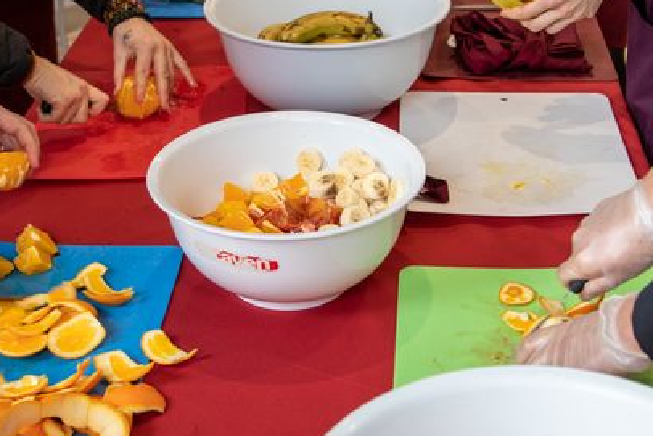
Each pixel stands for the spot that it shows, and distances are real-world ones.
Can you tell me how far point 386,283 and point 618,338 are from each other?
1.02ft

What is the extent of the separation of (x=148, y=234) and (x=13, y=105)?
47.9 inches

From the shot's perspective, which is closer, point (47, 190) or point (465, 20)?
point (47, 190)

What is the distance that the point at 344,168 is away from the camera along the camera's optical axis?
1.15 metres

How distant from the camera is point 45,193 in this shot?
4.21ft

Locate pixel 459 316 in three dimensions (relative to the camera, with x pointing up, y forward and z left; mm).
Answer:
(-108, 1014, -146)

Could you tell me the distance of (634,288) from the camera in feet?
3.42

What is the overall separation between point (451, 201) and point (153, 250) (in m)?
0.40

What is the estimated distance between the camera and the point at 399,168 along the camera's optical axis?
3.65 feet

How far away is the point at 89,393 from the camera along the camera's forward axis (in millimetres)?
928

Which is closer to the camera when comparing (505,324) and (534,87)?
(505,324)

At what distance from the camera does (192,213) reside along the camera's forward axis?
1137 mm

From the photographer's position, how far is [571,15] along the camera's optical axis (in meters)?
1.35

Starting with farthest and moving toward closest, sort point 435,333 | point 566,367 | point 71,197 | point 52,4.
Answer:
point 52,4 → point 71,197 → point 435,333 → point 566,367

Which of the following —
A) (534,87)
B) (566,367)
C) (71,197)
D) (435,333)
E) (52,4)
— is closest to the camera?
(566,367)

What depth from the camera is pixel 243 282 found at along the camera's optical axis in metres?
0.97

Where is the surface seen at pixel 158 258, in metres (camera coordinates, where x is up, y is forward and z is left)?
(-0.05, 1.12, 0.21)

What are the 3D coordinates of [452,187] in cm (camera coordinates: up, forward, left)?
(4, 126, -17)

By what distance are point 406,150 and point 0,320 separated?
0.50 metres

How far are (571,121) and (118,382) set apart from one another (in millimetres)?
830

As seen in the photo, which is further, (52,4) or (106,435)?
(52,4)

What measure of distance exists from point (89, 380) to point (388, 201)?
0.39 m

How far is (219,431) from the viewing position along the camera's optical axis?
0.88m
